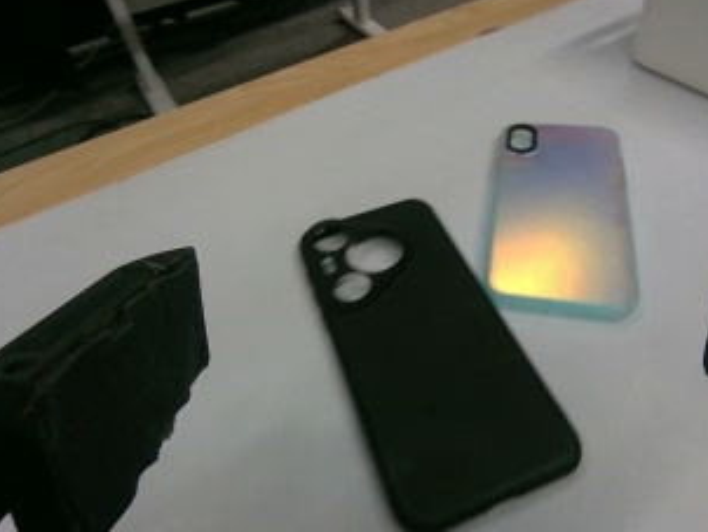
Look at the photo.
What would you say the width of the iridescent phone case at 561,219 is (cm)? Tell me briefly.
Maybe 7.5 cm.
Measure how far the iridescent phone case at 561,219 and the black phone case at 439,369 are from each other. (in cm) Tell me briefly.
approx 12.0 cm
When you look at this photo, can you tell me which of the two, the black phone case at 439,369 or the iridescent phone case at 561,219, is positioned farther away from the camera that took it? Answer in a sentence.
I think the iridescent phone case.
